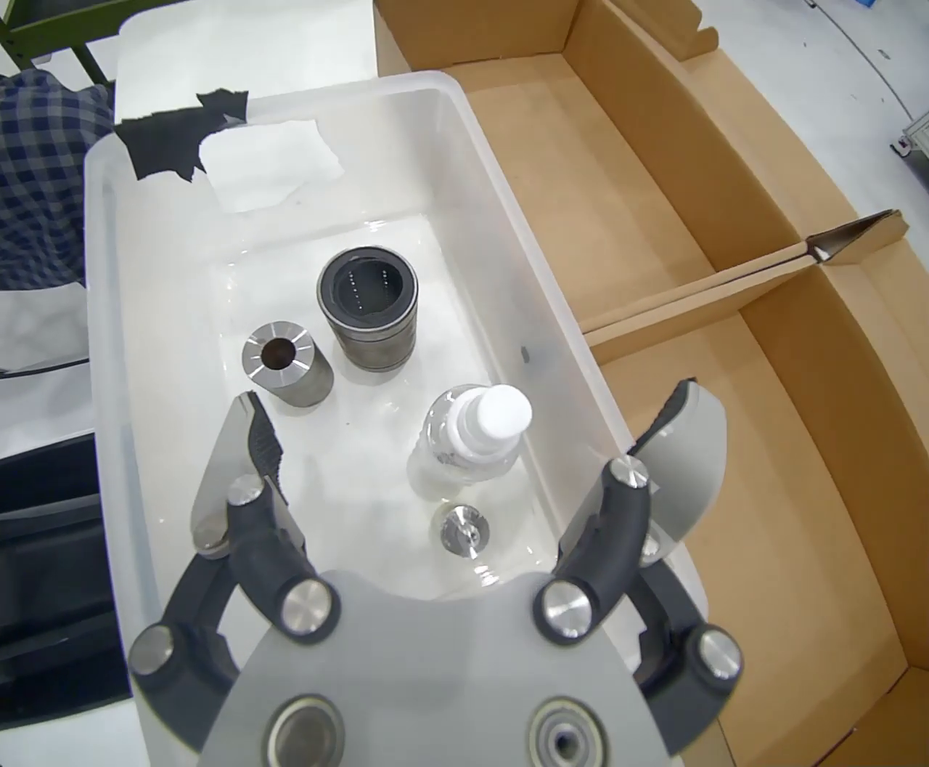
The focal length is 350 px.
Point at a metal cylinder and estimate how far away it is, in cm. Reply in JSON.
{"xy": [369, 288], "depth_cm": 20.2}
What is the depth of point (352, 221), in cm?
26.4
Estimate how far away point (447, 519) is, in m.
0.216
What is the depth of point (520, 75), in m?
0.341
